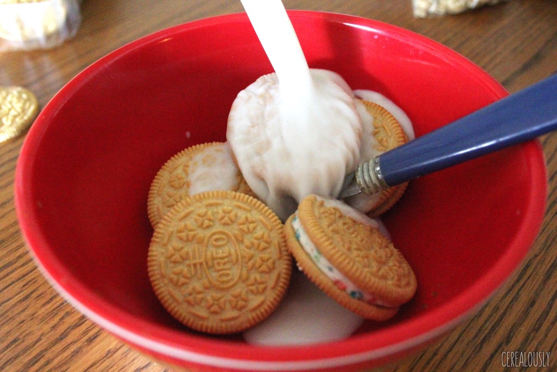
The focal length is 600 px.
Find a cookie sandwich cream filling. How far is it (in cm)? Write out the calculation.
Pixel: (332, 269)
Endpoints: (296, 212), (376, 305)
Size in the image = √((376 - 296)² + (305 - 212)²) = 123 px
Actual size ≈ 3.6 cm
Distance from the camera = focal length × actual size / size in the image = 600 × 3.6 / 123 = 17.6 cm
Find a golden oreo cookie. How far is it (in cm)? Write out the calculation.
Pixel: (220, 261)
Endpoints: (200, 193), (239, 330)
Size in the image = √((239 - 200)² + (330 - 193)²) = 142 px
Actual size ≈ 4.5 cm
Distance from the camera = focal length × actual size / size in the image = 600 × 4.5 / 142 = 19.0 cm
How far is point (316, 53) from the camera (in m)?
0.237
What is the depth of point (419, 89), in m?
0.224
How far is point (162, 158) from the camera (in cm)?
23.8
